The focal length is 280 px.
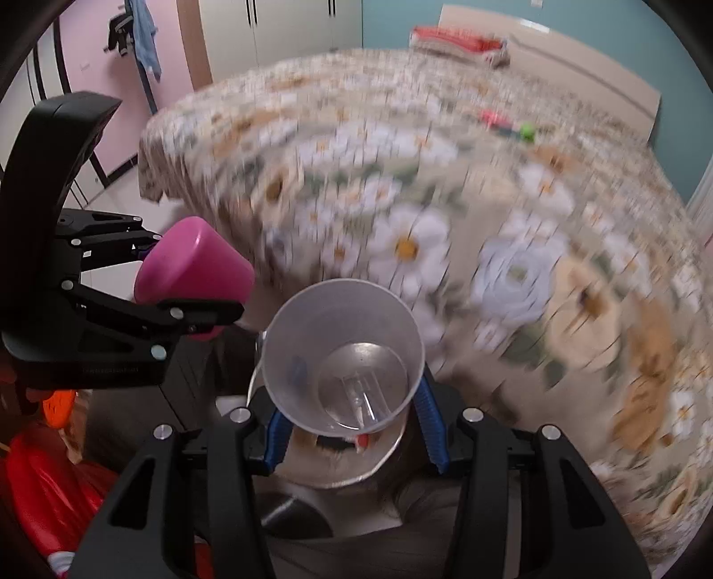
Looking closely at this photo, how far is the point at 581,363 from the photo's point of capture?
5.68 inches

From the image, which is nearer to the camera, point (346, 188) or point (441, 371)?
point (441, 371)

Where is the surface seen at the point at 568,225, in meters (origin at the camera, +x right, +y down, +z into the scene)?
(0.200, -0.068, 0.199)

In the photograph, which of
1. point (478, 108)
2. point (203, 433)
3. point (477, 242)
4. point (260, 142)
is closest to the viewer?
point (203, 433)

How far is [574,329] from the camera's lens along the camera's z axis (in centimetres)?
15.2

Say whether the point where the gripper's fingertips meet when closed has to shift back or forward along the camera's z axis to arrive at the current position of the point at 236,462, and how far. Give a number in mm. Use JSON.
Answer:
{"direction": "back", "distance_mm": 73}

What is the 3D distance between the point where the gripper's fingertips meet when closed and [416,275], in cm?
10.5

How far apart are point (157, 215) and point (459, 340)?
5.021ft

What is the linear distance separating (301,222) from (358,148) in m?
0.108

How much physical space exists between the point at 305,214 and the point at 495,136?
1.024ft

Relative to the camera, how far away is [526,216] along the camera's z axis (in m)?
0.199

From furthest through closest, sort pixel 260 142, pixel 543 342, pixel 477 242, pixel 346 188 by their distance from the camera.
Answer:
pixel 260 142 → pixel 346 188 → pixel 477 242 → pixel 543 342

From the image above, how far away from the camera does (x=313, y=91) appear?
44.5 centimetres

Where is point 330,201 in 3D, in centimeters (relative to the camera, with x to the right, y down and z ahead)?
(-2.8, -9.2, 25.2)

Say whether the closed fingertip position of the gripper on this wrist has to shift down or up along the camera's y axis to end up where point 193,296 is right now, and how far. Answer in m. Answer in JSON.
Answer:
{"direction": "up", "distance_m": 0.036}

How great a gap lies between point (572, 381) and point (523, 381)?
0.040 m

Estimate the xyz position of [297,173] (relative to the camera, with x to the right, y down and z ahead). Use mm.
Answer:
(-70, -139, 280)

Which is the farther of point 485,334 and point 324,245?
point 324,245

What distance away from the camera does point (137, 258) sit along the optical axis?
13.2 cm

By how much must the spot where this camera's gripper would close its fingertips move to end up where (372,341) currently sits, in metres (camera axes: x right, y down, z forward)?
(0.005, -0.015, 0.000)

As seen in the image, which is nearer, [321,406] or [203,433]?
[203,433]

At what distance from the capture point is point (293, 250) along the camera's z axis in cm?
28.3

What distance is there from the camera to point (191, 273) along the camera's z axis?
0.401 feet

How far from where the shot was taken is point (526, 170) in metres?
0.252

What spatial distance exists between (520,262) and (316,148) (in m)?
0.253

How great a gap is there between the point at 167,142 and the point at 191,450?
2.138 ft

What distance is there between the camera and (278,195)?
0.943 ft
